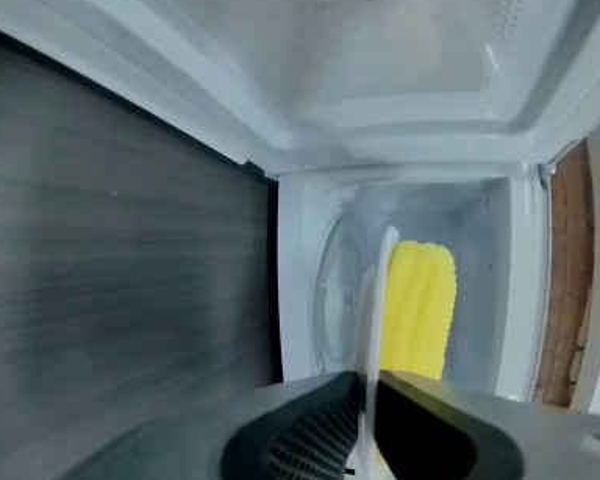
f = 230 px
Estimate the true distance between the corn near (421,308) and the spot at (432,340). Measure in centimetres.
They're about 2.2 cm apart.
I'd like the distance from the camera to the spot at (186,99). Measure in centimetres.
Somewhere near 12.1 cm.
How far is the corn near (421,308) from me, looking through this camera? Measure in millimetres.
116 mm or so.
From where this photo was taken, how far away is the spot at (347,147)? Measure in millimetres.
165 mm.
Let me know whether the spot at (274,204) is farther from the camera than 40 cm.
no
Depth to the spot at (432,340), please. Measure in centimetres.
Maybe 11.4 cm.
